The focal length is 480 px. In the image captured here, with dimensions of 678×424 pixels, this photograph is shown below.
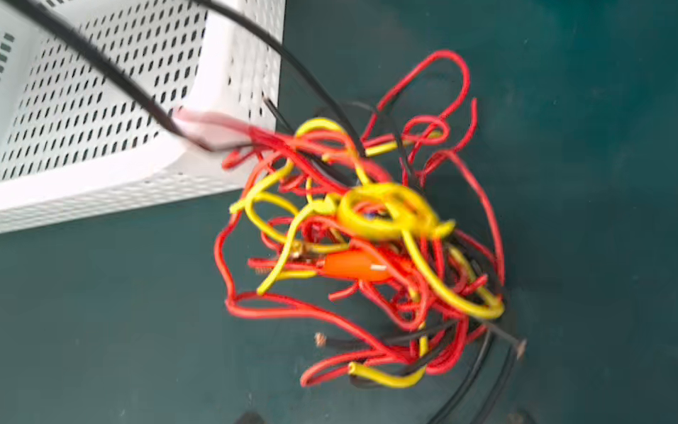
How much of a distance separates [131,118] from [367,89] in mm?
188

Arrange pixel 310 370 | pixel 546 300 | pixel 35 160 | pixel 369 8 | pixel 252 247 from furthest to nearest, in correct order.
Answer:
pixel 35 160 > pixel 369 8 > pixel 252 247 > pixel 310 370 > pixel 546 300

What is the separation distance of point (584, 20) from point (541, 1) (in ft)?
0.092

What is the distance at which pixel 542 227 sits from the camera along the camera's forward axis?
226 millimetres

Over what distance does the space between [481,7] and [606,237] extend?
149 mm

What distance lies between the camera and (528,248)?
0.742 feet

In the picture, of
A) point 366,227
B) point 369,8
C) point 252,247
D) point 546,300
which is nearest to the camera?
point 366,227

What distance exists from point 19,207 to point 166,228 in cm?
10.4

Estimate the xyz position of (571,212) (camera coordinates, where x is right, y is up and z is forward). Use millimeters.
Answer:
(113, 0, 223)

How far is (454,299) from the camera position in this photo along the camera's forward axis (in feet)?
0.600

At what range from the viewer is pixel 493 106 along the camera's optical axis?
0.256 m

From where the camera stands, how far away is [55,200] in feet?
0.719

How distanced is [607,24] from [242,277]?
243 mm

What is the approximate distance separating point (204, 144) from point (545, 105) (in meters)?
0.173

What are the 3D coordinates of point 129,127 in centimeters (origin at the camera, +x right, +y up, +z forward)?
(-15.6, 6.1, 36.9)

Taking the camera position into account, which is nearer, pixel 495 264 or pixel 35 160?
pixel 495 264

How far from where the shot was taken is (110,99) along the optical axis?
38.4cm

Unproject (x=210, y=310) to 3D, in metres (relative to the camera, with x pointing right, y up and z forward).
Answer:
(-0.073, -0.052, 0.291)

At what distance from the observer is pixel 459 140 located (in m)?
0.258

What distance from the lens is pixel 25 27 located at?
454 mm

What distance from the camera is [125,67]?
1.286ft

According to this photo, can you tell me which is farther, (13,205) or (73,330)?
(73,330)

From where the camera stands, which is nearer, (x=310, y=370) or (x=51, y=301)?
(x=310, y=370)
